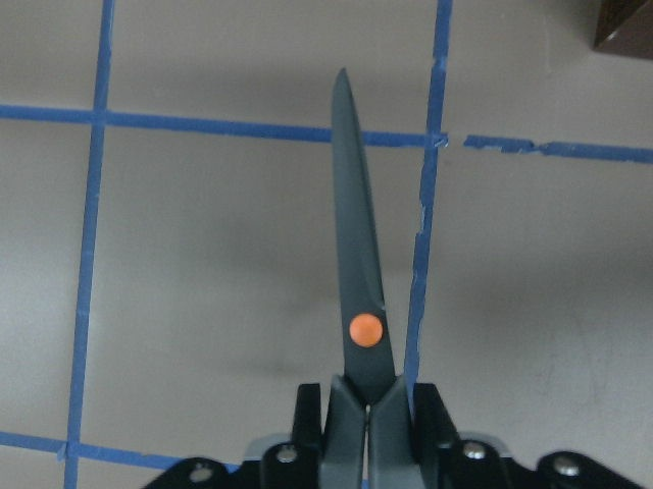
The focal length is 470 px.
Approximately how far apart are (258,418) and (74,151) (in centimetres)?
23.4

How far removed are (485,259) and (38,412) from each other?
0.340m

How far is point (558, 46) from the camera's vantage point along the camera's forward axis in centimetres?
32.0

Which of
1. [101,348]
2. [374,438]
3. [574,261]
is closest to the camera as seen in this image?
[374,438]

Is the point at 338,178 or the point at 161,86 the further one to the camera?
the point at 161,86

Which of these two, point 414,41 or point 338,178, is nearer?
point 338,178

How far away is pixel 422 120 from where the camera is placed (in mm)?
326

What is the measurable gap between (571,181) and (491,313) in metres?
0.104

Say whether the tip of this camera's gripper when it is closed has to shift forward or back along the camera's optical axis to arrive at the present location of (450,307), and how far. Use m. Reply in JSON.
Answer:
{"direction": "forward", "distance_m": 0.164}

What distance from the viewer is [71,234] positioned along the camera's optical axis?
34.3 cm

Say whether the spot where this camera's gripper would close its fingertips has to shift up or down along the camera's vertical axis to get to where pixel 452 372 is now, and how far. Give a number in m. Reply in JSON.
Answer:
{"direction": "down", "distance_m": 0.030}

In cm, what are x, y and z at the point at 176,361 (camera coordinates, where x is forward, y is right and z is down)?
(33.7, -11.1, 8.4)

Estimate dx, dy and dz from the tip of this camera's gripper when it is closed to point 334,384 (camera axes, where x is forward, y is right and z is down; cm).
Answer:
(-1.6, -1.1, -1.5)

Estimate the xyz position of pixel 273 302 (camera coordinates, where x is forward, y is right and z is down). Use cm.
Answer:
(33.3, -4.0, 4.1)

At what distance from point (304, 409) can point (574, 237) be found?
25.4 cm

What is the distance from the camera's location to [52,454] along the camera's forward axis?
1.126 feet

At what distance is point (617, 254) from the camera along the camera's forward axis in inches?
12.47

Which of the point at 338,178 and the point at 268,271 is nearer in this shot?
the point at 338,178

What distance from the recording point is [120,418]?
13.37 inches

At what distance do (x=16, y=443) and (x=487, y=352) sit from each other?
346mm

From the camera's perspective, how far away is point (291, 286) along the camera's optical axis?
0.332m

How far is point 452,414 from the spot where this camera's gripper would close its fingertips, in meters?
0.188

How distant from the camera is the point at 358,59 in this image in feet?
1.080

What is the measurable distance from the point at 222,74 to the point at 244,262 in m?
0.134

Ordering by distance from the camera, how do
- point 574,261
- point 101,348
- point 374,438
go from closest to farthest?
point 374,438, point 574,261, point 101,348

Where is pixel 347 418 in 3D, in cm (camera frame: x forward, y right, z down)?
(13.8, 0.5, 5.1)

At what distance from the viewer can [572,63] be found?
31.9 centimetres
